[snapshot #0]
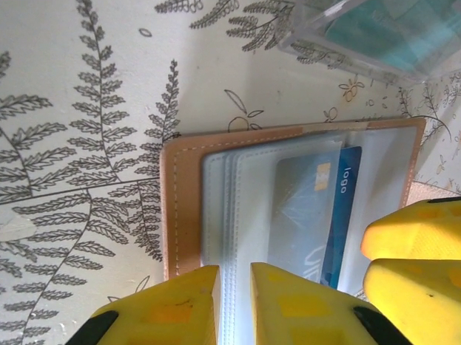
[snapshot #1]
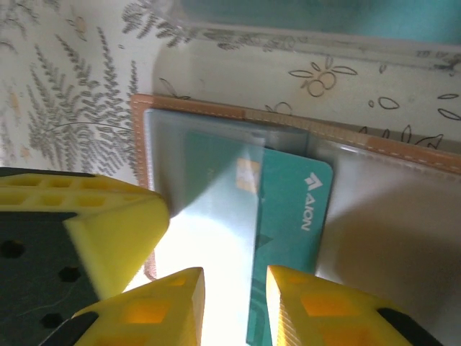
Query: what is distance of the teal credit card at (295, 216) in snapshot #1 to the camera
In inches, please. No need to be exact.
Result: 3
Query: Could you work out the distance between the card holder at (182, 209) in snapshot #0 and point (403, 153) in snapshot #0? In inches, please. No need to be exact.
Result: 6
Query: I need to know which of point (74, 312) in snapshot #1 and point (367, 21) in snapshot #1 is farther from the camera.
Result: point (74, 312) in snapshot #1
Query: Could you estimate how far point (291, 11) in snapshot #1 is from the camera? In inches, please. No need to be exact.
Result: 3
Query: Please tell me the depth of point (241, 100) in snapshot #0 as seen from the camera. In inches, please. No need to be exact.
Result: 4
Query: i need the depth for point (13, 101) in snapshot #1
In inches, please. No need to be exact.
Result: 9
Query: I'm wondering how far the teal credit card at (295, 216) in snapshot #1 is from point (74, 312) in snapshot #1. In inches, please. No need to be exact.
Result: 3
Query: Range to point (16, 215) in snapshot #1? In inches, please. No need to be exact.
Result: 3
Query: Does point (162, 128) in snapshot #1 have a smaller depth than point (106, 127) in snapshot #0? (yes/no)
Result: No
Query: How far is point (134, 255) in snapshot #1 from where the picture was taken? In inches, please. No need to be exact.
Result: 4
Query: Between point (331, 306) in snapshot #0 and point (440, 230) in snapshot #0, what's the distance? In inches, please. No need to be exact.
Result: 3
